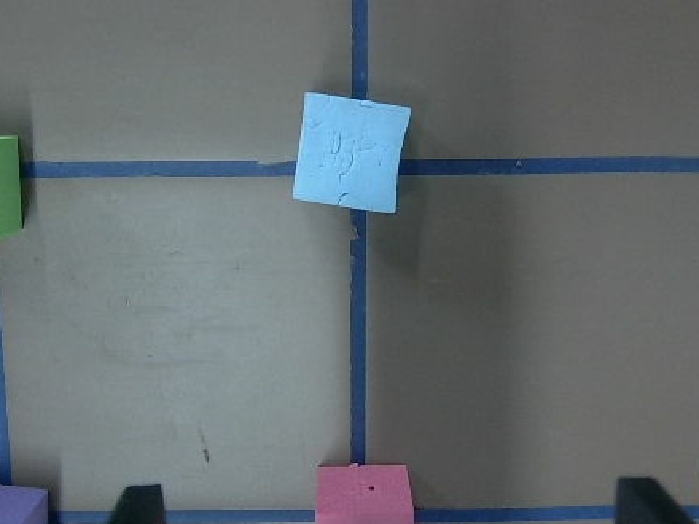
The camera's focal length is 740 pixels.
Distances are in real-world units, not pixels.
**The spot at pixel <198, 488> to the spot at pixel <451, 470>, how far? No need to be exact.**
172 mm

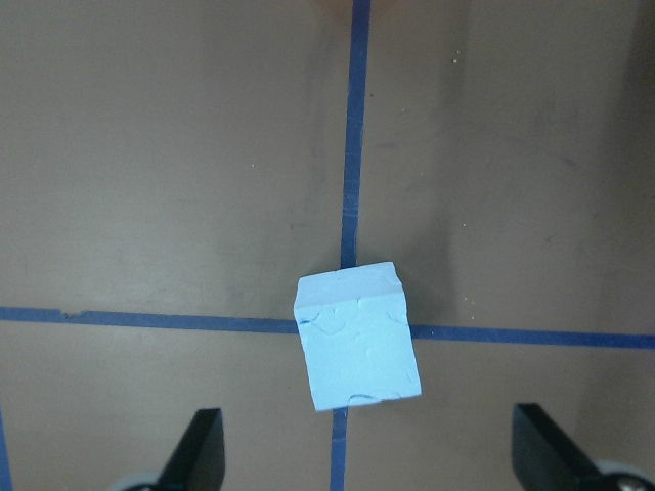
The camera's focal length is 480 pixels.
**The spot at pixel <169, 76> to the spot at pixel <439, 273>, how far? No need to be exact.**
204 mm

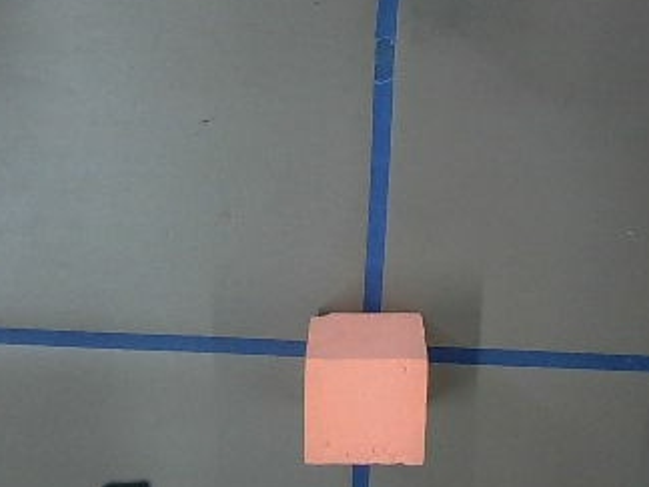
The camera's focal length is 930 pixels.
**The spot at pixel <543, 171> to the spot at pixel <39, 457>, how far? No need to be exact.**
336 mm

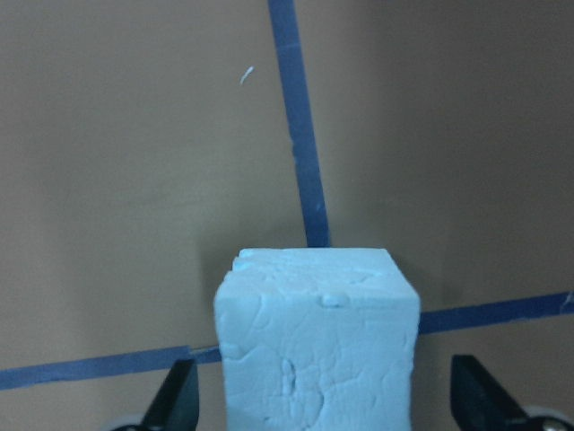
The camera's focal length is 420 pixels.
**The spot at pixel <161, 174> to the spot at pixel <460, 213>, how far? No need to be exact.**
125 mm

